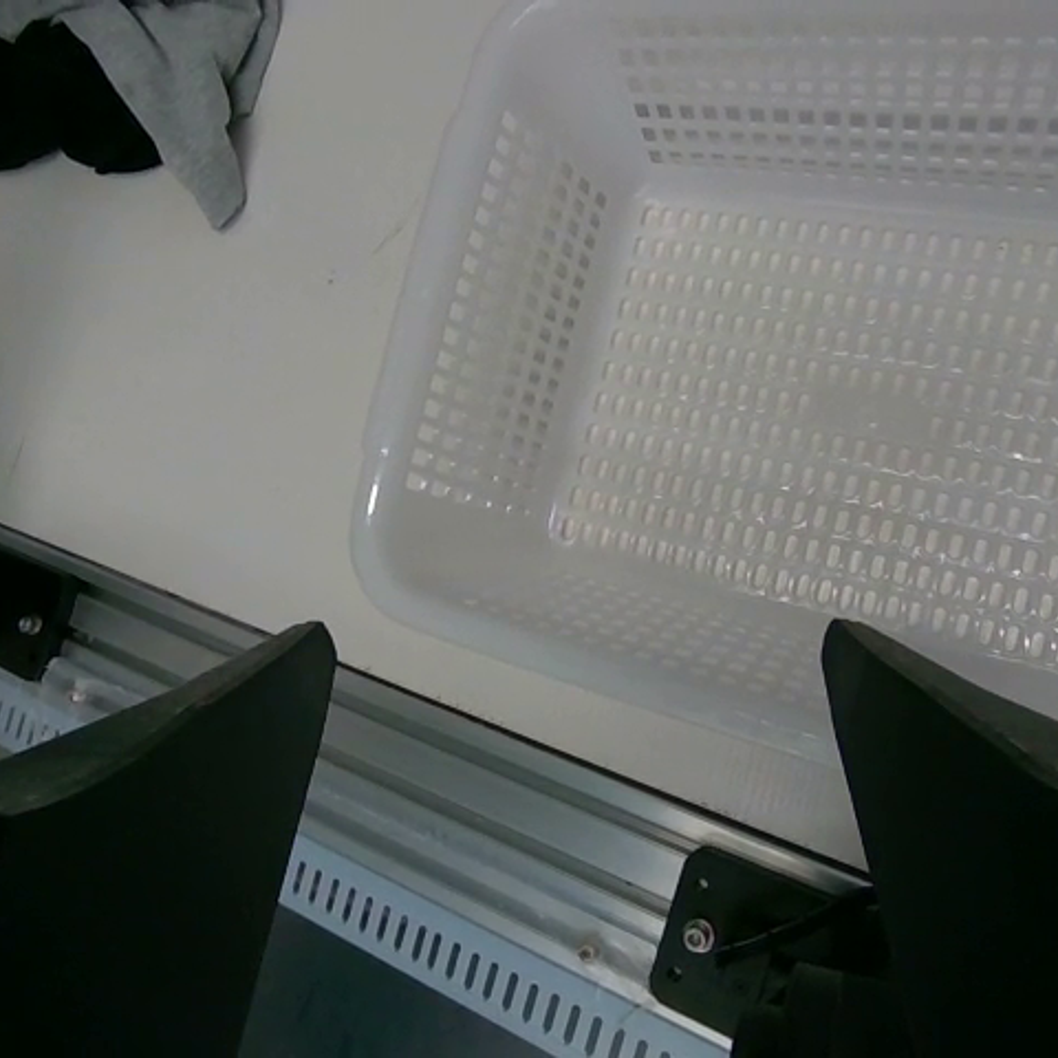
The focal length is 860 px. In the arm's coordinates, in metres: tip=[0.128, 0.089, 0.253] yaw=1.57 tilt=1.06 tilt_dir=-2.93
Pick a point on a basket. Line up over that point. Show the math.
Basket: at (470, 375)
Going straight down, the gripper lands at: (755, 651)
Offset right in the image ~ -0.115 m
Offset up in the image ~ 0.117 m
Image right, in the arm's axes = (cos(yaw), sin(yaw)) = (cos(1.57), sin(1.57)) = (0.001, 1.000)
Image up, in the arm's axes = (-sin(yaw), cos(yaw)) = (-1.000, 0.001)
Move = offset right * image right + offset up * image up = -0.115 * (0.001, 1.000) + 0.117 * (-1.000, 0.001) = (-0.117, -0.115) m
New position = tip + move = (0.128, 0.089) + (-0.117, -0.115) = (0.011, -0.026) m
Length of the move = sqrt((-0.117)**2 + (-0.115)**2) = 0.164 m
Already lined up (within 0.02 m)? 0.164 >= 0.02, so no
